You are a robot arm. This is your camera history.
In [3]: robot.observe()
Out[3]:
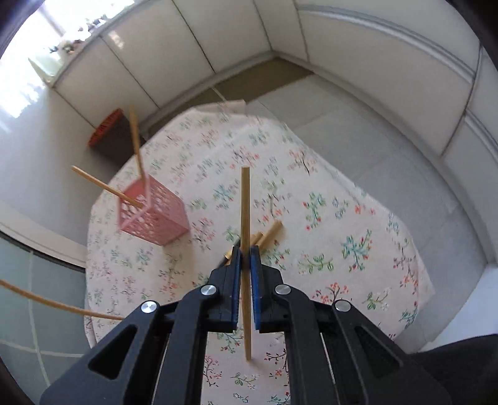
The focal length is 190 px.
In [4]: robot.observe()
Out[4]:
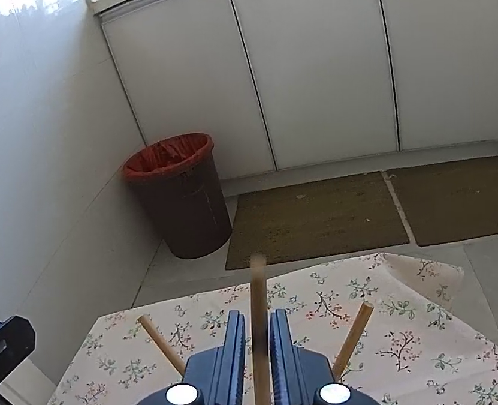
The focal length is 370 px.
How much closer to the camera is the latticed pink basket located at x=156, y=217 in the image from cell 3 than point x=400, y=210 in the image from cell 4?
75.1 cm
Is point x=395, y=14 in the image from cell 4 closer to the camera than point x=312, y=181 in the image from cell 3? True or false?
False
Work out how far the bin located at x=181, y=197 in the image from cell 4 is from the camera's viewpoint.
95.0 cm
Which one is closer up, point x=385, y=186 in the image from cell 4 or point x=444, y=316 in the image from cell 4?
Point x=444, y=316 in the image from cell 4
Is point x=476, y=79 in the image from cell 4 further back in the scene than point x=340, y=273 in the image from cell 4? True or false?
True
